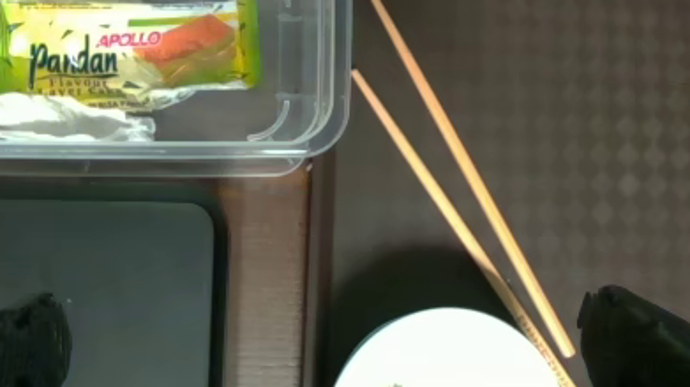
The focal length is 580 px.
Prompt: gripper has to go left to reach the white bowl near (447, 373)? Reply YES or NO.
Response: NO

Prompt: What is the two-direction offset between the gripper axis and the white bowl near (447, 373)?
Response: 6.8 cm to the right / 18.3 cm down

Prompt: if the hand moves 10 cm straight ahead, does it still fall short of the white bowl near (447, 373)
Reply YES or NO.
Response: YES

